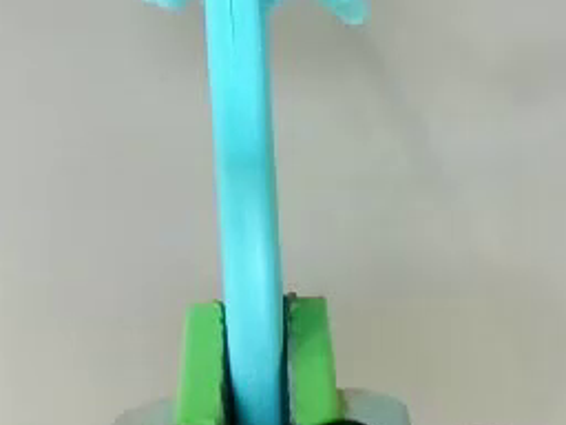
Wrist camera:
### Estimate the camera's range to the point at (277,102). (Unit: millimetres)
372 millimetres

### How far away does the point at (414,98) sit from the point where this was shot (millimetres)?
358 millimetres

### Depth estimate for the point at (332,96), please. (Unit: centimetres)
36.6 centimetres

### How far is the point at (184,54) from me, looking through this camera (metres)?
0.380 metres

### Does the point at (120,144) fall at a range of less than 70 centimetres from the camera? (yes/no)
yes

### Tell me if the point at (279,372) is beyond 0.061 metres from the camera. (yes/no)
yes

